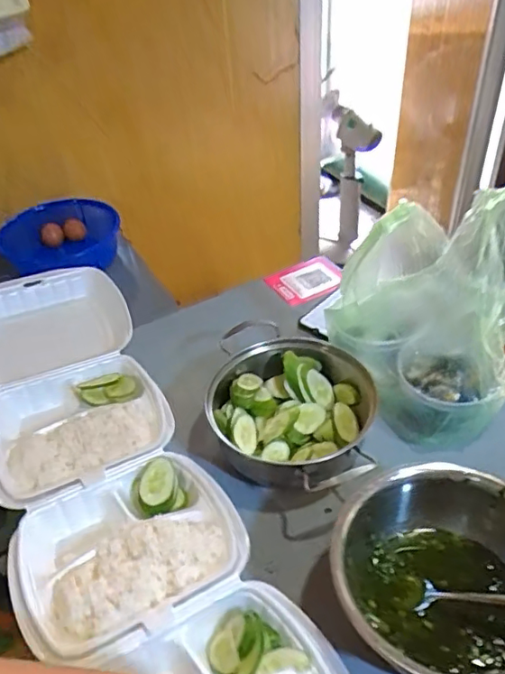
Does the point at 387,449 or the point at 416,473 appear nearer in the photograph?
the point at 416,473

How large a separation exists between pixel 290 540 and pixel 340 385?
0.21 metres

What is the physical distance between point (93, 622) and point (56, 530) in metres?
0.13

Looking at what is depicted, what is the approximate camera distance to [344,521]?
0.52 meters

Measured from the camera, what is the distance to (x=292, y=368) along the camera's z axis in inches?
28.33

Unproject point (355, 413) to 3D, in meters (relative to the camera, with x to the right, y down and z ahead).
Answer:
(0.135, 0.101, 0.735)

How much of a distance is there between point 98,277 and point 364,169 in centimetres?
194.3

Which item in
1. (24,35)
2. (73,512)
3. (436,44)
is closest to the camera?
(73,512)

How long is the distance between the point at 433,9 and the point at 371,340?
2073 millimetres

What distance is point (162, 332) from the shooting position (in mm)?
881

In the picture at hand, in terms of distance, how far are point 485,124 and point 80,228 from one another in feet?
4.50

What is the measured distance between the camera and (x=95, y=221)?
3.864 feet

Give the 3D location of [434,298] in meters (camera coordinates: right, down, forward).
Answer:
(0.225, -0.047, 0.710)

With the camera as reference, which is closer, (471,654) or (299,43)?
(471,654)

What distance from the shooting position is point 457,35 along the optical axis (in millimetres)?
2136

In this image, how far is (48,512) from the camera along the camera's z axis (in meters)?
0.61

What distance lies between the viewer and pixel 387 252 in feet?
2.28

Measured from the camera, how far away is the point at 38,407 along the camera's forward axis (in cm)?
74.7

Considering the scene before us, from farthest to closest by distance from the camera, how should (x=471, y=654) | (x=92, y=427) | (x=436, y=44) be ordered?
1. (x=436, y=44)
2. (x=92, y=427)
3. (x=471, y=654)

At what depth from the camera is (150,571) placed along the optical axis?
528 millimetres

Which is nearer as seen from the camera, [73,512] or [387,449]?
[73,512]

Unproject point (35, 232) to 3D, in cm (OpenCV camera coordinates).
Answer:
(-44.0, -21.0, 117.1)

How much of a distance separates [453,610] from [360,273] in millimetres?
393
